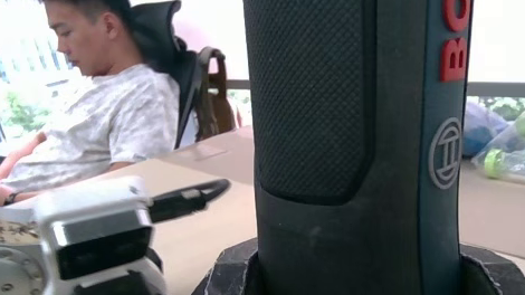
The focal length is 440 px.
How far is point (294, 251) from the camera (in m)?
0.07
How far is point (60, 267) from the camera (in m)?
0.20
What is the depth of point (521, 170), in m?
0.51
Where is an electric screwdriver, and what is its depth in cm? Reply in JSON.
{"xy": [358, 24], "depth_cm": 5.9}
